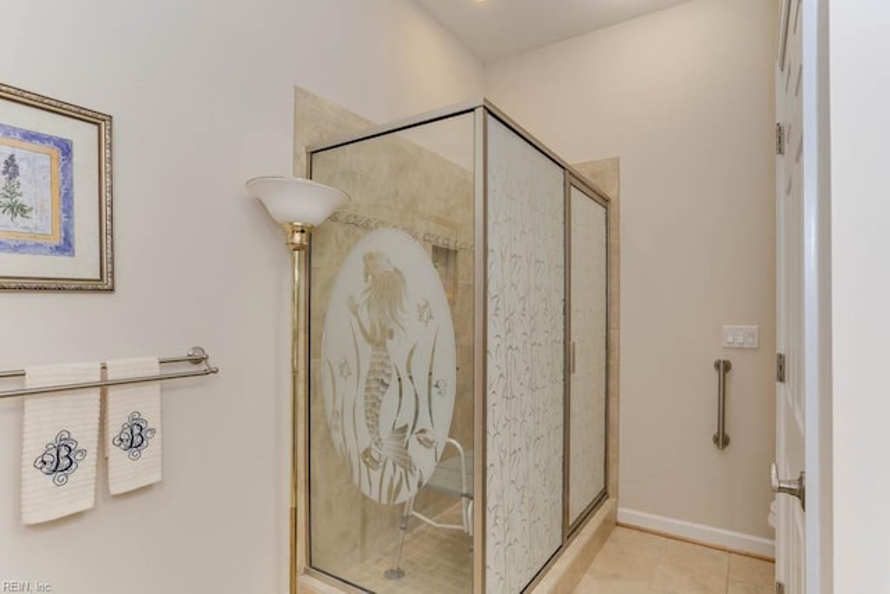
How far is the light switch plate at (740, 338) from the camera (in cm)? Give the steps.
Endpoints: (722, 337), (759, 337)
Physical span ≈ 18.9 cm
Span in the image = 759 - 722 = 37 px
Focal length ≈ 460 px
Depth = focal length × physical span / span in the image = 460 × 18.9 / 37 = 235.0 cm
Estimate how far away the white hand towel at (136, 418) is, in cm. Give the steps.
Endpoints: (134, 358), (133, 490)
Physical span ≈ 37.9 cm
Span in the image = √((134 - 133)² + (490 - 358)²) = 132 px
Depth = focal length × physical span / span in the image = 460 × 37.9 / 132 = 132.1 cm
